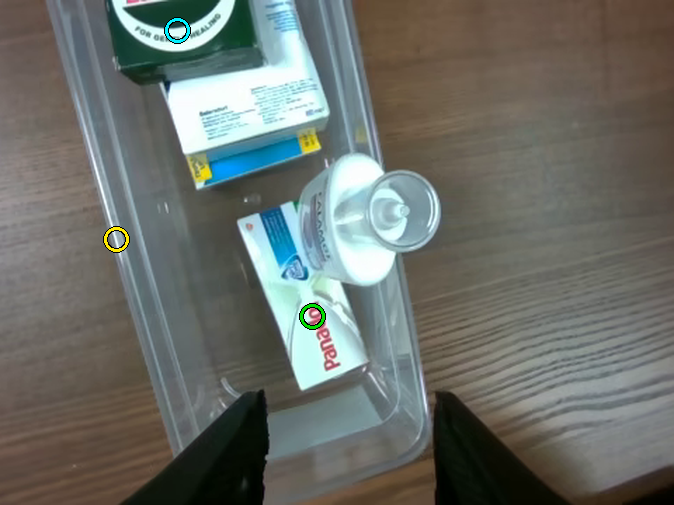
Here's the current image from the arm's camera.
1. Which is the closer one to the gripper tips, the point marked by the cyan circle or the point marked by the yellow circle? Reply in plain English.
The point marked by the yellow circle sits closer.
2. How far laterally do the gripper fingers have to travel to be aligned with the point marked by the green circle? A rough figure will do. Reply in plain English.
Approximately 3cm to the left.
